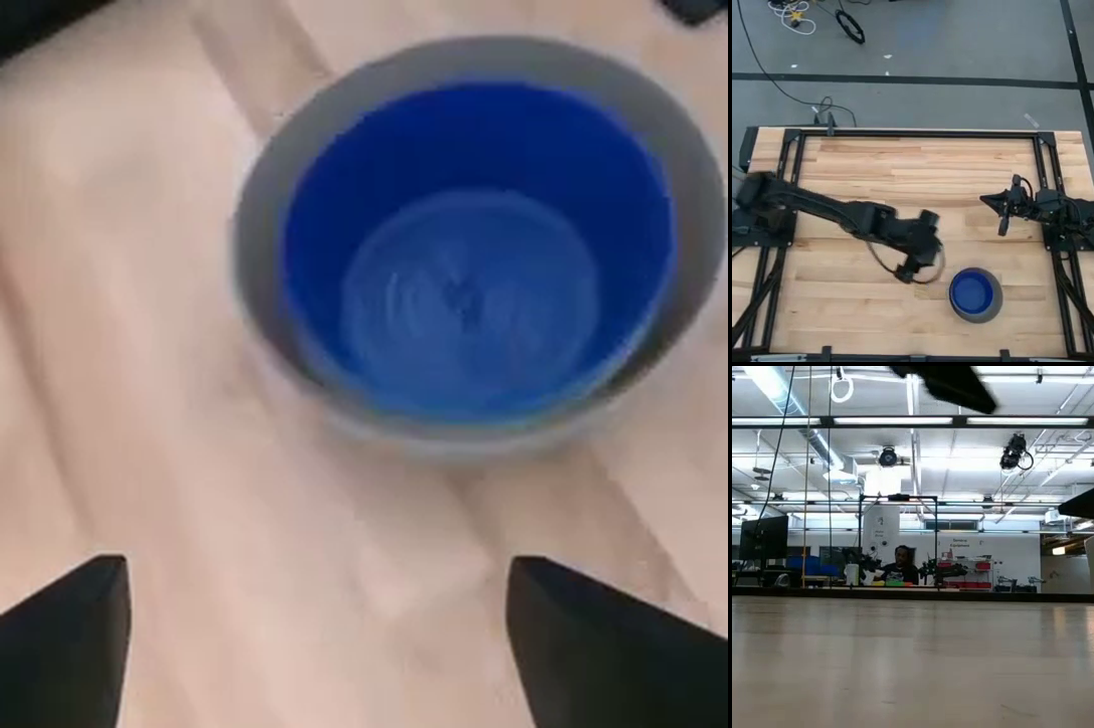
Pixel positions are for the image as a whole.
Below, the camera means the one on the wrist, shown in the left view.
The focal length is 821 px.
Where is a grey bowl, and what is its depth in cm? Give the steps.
Location: (257, 236)
Edges: (308, 384), (654, 80)
Size in the image = sqrt((654 - 308)**2 + (384 - 80)**2) = 461 px
Actual size ~ 14.8 cm
Distance = focal length * actual size / size in the image = 821 * 14.8 / 461 = 26.4 cm
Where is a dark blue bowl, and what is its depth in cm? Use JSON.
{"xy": [476, 236], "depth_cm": 29.5}
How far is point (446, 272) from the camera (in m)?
0.296
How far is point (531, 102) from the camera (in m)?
0.268
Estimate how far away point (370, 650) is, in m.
0.281
